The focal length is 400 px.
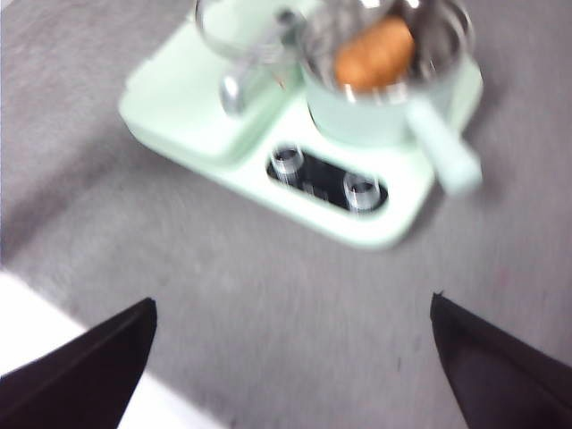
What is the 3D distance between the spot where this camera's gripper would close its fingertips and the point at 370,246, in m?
0.278

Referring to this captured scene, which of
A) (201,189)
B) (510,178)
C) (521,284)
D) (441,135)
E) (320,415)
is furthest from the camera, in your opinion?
(201,189)

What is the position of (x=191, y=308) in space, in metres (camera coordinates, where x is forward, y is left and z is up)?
(0.428, 0.108, -0.101)

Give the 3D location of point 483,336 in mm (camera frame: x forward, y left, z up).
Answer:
(94, -44, -29)

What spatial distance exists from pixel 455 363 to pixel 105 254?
1.485 ft

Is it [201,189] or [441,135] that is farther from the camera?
[201,189]

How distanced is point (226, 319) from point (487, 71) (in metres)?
0.433

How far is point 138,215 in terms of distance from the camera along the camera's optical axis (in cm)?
49.2

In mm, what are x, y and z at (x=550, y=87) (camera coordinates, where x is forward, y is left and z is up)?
(481, -306, 150)

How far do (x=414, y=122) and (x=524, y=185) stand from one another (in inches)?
6.61

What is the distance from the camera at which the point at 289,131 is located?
1.462 ft

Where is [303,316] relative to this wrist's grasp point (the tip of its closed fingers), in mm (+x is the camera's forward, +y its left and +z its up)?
(282, -9, -75)

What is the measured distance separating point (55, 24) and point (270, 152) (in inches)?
20.98

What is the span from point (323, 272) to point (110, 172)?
31.3cm

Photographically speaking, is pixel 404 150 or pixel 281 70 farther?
pixel 281 70

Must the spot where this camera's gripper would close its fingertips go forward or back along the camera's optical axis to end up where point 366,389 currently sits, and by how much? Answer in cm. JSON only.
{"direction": "forward", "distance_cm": 24.3}

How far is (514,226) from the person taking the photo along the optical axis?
414 millimetres

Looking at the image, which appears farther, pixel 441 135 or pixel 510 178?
pixel 510 178

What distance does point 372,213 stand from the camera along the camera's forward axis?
38.5 cm

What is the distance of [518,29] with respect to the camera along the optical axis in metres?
0.529

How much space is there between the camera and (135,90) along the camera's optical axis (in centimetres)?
46.5

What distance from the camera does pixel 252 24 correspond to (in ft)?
1.578

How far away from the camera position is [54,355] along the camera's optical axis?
0.088 m

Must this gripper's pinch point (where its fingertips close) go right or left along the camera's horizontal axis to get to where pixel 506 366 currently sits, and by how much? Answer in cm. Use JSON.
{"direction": "right", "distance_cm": 4.4}

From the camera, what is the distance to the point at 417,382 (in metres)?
0.362

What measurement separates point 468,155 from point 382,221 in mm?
97

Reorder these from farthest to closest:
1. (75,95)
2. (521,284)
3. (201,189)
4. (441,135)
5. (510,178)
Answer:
(75,95) > (201,189) > (510,178) > (521,284) > (441,135)
